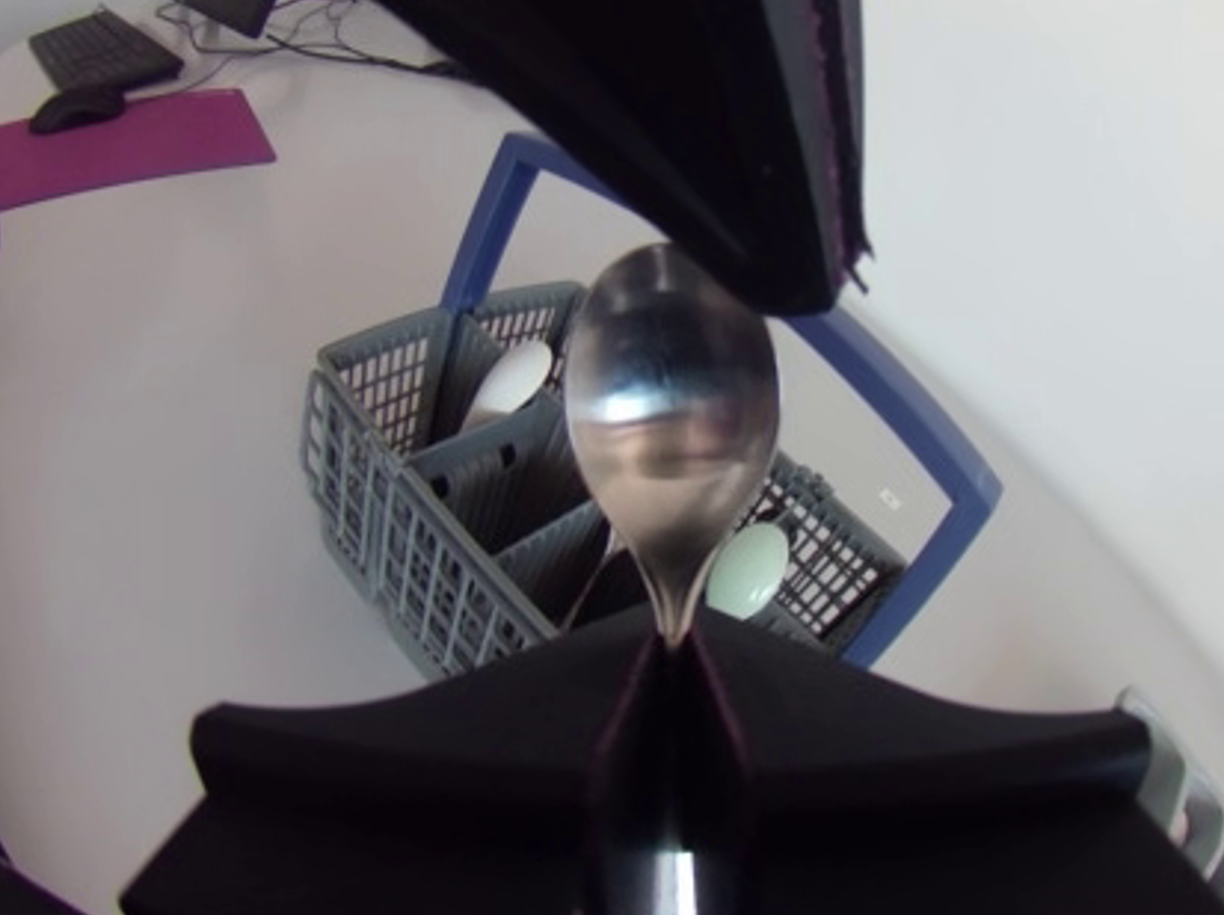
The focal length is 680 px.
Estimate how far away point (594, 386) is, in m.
0.085
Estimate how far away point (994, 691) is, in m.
0.414
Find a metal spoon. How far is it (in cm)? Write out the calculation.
Position in the image: (671, 386)
Opposite edges: (577, 454), (774, 432)
Apparent size = sqrt((774 - 577)**2 + (454 - 432)**2) = 198 px
Physical size ~ 2.5 cm
Depth = focal length * physical size / apparent size = 680 * 2.5 / 198 = 8.6 cm
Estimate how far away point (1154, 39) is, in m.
0.476
